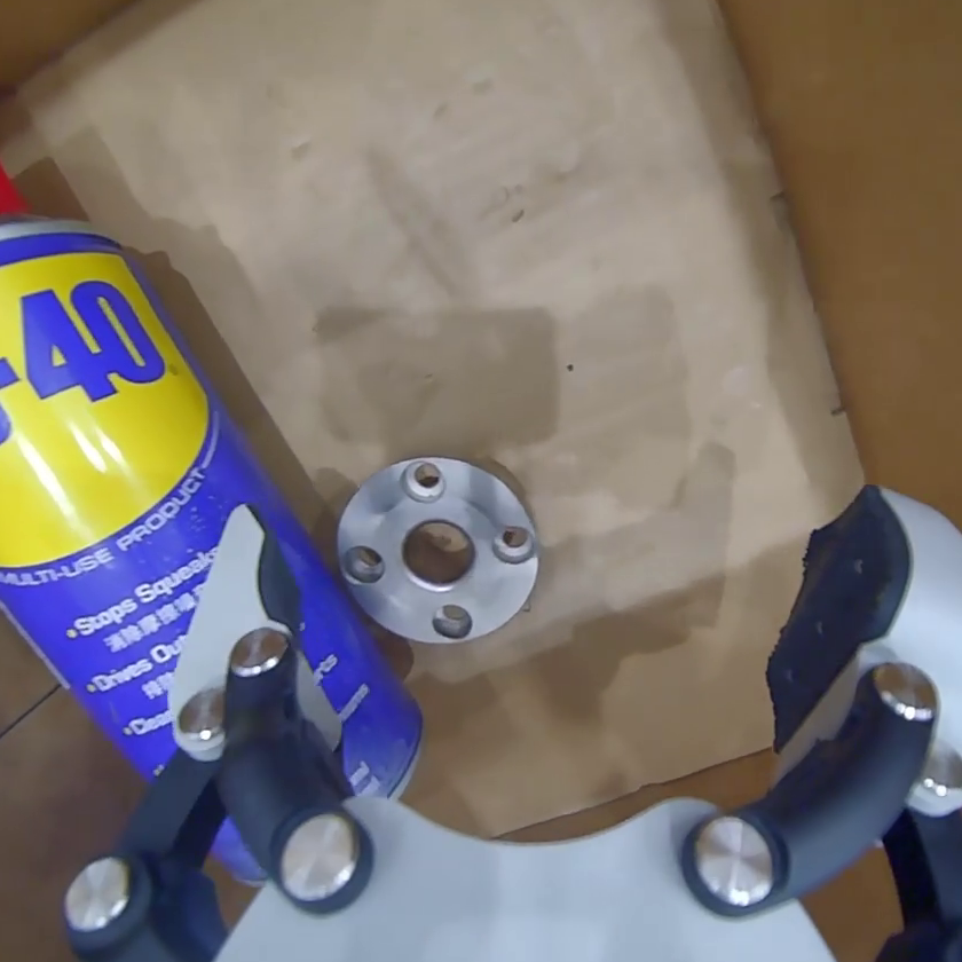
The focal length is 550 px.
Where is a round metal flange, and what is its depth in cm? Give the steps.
Position in the image: (438, 551)
Endpoints: (338, 550), (538, 550)
Size in the image = 538 - 338 = 200 px
Real size: about 5.5 cm
Depth = focal length * real size / size in the image = 550 * 5.5 / 200 = 15.1 cm
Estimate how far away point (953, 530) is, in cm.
8.5
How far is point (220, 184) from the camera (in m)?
0.14
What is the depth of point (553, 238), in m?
0.14
